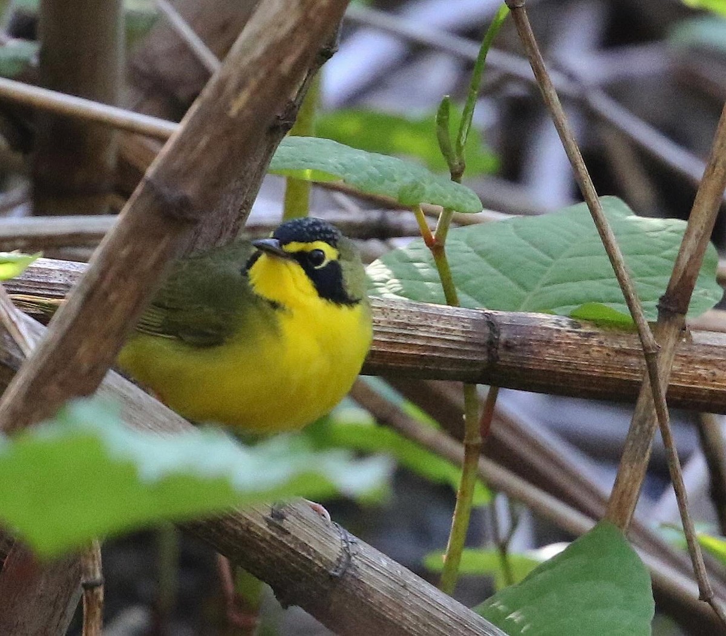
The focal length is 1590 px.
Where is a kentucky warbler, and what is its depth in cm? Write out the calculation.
Location: (255, 328)
Endpoints: (22, 308), (365, 299)
Span in pixels = √((365 - 22)² + (308 - 299)²) = 343 px
Real span ≈ 8.8 cm
Depth = focal length × real span / span in pixels = 1590 × 8.8 / 343 = 40.8 cm
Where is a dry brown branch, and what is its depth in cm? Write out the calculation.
Location: (542, 465)
Endpoints: (397, 378), (725, 587)
Span in pixels = √((725 - 397)² + (587 - 378)²) = 389 px
Real span ≈ 12.2 cm
Depth = focal length × real span / span in pixels = 1590 × 12.2 / 389 = 49.9 cm
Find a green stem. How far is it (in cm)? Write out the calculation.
Location: (463, 491)
Endpoints: (449, 593), (475, 385)
Span in pixels = √((475 - 449)² + (593 - 385)²) = 210 px
Real span ≈ 4.8 cm
Depth = focal length × real span / span in pixels = 1590 × 4.8 / 210 = 36.3 cm
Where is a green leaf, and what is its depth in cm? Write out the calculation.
Location: (369, 173)
Endpoints: (276, 151), (480, 202)
Span in pixels = √((480 - 276)² + (202 - 151)²) = 210 px
Real span ≈ 4.5 cm
Depth = focal length × real span / span in pixels = 1590 × 4.5 / 210 = 34.1 cm
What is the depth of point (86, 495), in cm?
21.0
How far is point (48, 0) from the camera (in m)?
0.478
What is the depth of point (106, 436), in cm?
20.7
